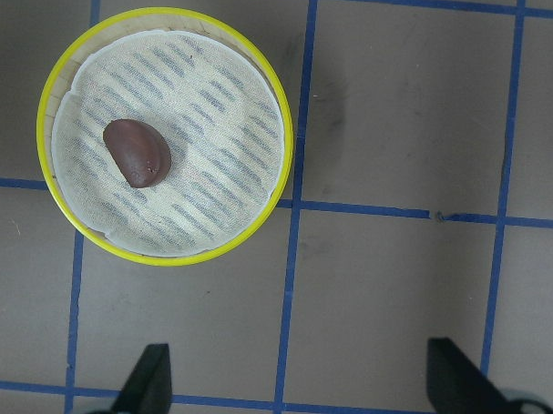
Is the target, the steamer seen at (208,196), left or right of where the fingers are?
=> left
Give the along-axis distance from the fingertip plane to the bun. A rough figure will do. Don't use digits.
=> eight inches
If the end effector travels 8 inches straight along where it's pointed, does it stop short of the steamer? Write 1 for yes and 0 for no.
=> 1
